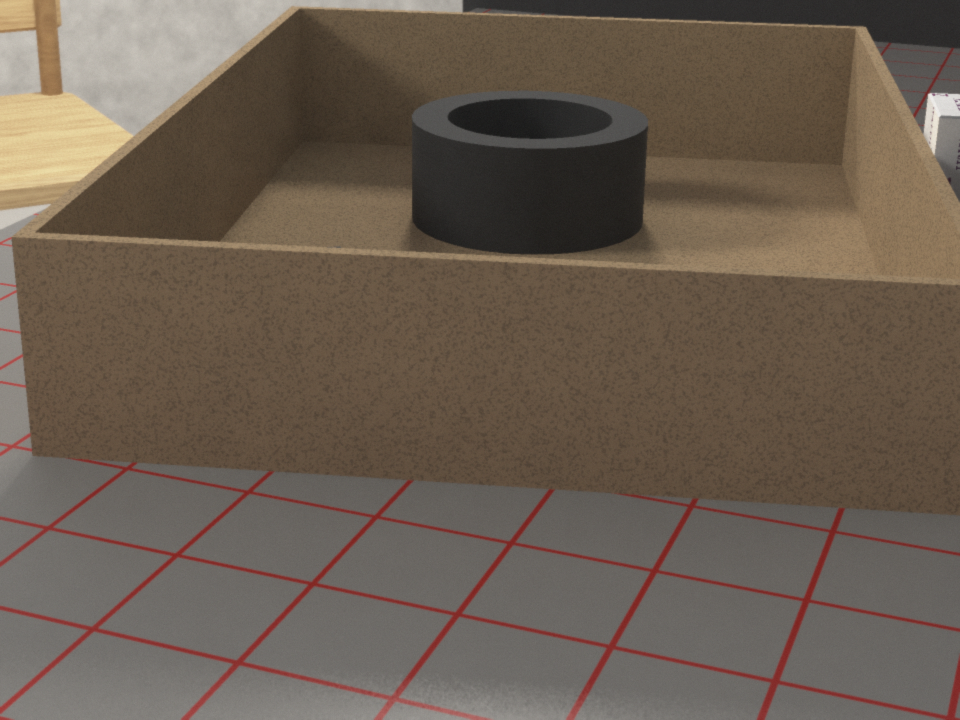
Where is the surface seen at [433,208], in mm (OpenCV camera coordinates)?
(-21, -68, 745)

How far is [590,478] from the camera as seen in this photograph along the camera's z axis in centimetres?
52.2

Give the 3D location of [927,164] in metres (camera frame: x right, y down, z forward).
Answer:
(0.164, -0.072, 0.607)

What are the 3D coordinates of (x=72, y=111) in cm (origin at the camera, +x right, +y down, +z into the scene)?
(-52.1, -31.8, 211.9)

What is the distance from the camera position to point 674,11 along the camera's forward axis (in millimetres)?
1240

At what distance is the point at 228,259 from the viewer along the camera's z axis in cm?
50.8

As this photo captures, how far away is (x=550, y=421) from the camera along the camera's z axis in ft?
1.693

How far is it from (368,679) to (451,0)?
364.0 cm

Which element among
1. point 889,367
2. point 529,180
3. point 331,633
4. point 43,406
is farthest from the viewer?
point 529,180

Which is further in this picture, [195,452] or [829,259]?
[829,259]

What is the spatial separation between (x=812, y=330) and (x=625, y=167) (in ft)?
0.835

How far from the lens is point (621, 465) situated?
0.519m

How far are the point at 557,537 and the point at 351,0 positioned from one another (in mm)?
3446

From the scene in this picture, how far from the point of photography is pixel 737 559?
0.484 m

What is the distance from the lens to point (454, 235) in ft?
2.425

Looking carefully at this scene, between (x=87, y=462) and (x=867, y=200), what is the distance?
0.394 meters

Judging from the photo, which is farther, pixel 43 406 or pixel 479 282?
pixel 43 406

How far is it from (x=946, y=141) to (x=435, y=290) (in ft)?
0.742

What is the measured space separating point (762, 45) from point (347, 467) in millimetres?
424

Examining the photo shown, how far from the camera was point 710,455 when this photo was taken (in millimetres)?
514

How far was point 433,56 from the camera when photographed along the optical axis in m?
0.877

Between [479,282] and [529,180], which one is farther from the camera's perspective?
[529,180]

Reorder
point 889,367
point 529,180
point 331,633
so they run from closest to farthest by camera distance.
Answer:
point 331,633, point 889,367, point 529,180
